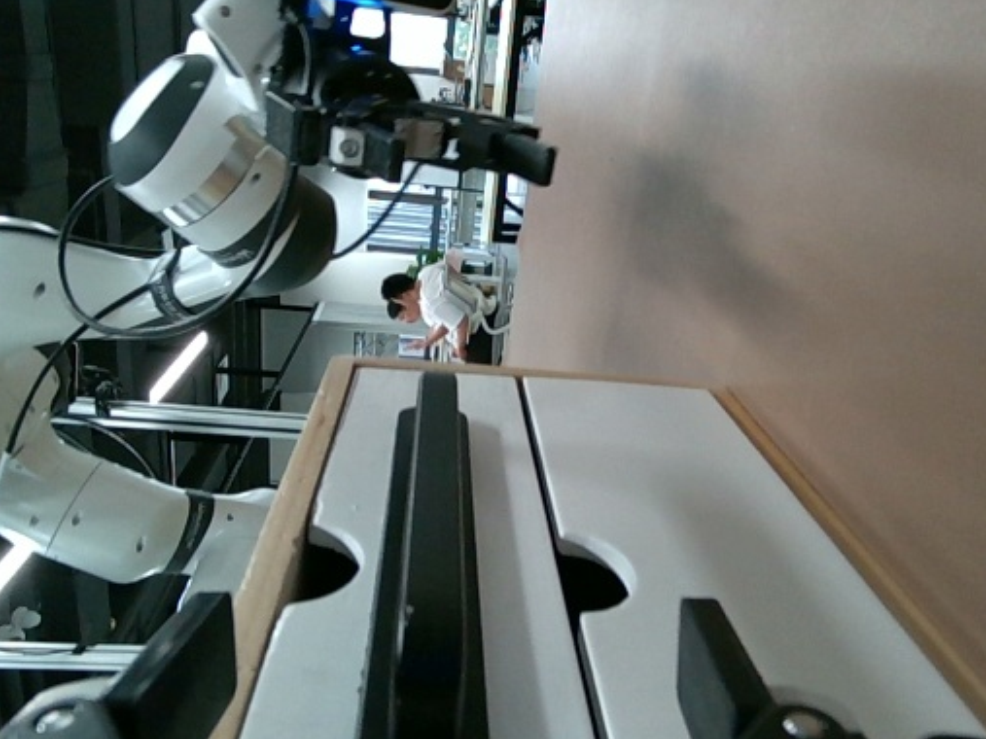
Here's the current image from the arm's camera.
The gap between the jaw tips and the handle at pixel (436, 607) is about 1.0 centimetres.
